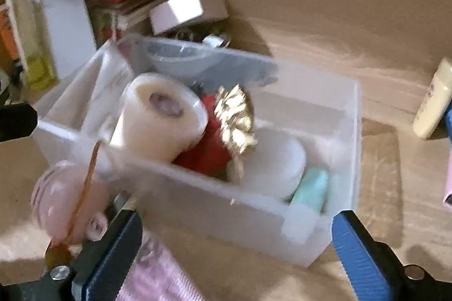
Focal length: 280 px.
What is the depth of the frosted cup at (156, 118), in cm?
20.3
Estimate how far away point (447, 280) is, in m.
0.17
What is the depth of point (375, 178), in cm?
25.4
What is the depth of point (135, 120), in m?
0.18
